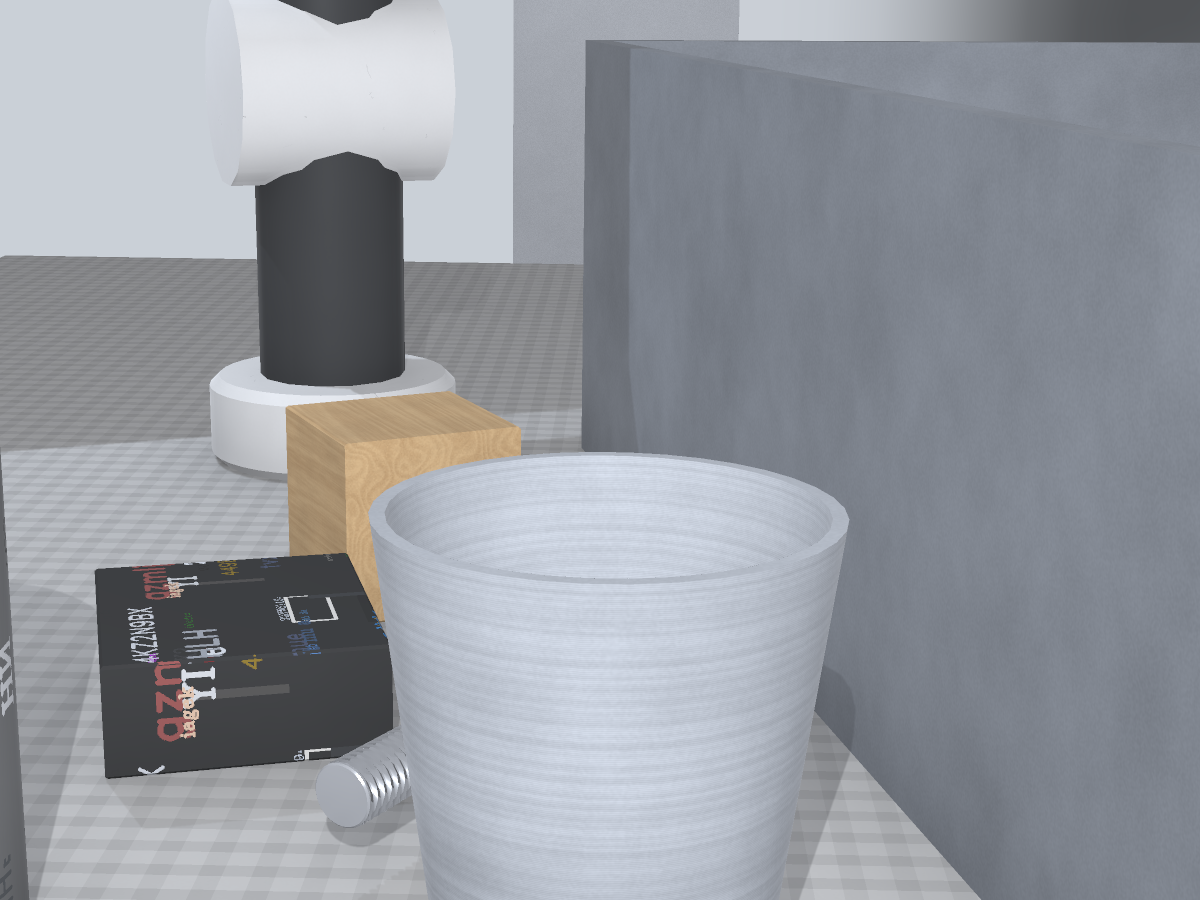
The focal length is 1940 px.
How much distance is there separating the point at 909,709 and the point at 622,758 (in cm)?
15.4

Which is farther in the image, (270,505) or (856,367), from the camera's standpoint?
(270,505)

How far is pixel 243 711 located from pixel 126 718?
0.029 metres

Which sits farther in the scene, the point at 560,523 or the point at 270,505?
the point at 270,505

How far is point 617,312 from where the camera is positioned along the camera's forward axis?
0.751m

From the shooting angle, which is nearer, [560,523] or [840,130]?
[560,523]

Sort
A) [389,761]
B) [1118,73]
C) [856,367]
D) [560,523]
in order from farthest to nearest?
[1118,73]
[856,367]
[389,761]
[560,523]

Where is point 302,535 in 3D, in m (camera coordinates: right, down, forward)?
(-0.097, 0.028, 0.634)

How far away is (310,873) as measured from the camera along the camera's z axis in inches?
17.27

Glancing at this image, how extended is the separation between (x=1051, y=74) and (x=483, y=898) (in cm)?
57.3

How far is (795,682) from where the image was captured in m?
0.345

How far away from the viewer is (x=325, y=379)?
2.542 ft

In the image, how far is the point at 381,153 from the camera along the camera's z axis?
761 millimetres

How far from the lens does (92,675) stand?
1.830ft

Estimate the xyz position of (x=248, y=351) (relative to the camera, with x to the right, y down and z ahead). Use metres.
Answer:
(-0.185, -0.052, 1.021)

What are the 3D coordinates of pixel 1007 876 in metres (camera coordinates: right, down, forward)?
(0.087, 0.091, 0.416)

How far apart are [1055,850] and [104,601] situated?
26.7cm

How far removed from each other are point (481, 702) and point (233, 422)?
458 mm

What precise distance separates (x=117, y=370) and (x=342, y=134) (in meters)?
0.276

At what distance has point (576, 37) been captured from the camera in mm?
1866

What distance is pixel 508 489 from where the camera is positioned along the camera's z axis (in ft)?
1.305

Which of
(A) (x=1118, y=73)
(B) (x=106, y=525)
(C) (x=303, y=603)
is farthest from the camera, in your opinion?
(A) (x=1118, y=73)

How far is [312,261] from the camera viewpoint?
763mm
